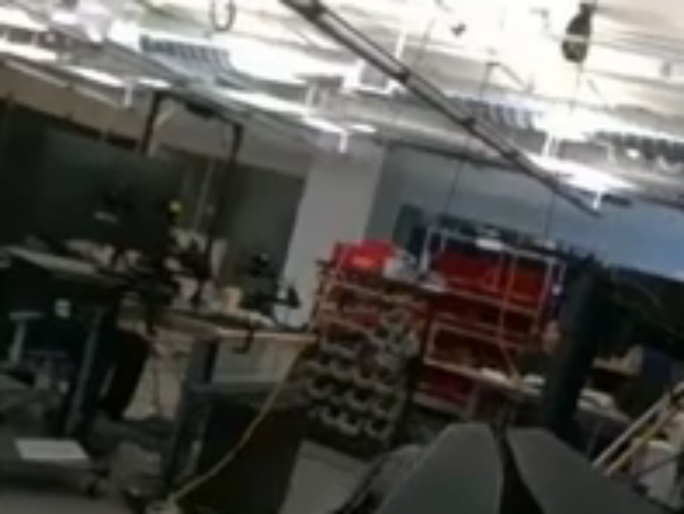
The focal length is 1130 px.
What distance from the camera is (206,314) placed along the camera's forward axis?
529.7 cm

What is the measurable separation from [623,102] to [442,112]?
89.4 cm

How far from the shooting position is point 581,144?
18.314 feet

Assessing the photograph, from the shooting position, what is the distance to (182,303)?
17.416 feet

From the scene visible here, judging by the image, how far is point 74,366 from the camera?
533.1cm

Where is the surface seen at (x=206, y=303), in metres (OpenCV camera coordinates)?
(-0.634, 0.225, 5.366)

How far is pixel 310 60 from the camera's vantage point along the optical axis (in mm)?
5680

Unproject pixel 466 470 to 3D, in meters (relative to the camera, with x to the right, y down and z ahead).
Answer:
(0.010, 0.018, 0.093)

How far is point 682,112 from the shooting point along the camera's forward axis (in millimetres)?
5487

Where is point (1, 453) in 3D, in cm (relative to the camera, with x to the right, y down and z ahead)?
(-142.9, 83.0, 479.5)

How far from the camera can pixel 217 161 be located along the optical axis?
19.253ft

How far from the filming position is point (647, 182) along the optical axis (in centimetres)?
551.6

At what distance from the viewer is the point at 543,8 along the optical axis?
540.3 cm

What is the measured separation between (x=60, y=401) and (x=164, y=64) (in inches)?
70.13
